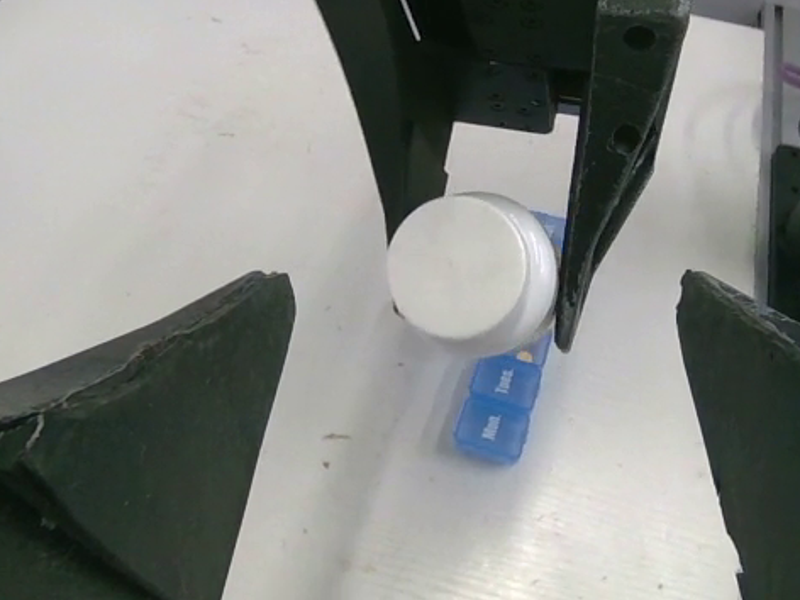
The white bottle @ <473, 263>: how wide? Answer in a sentence. -> The white bottle @ <473, 263> measures 50 mm across.
If I'm looking through this camera, how far away is the blue organizer @ <492, 421>? Answer in a sentence. -> Looking through the camera, the blue organizer @ <492, 421> is about 370 mm away.
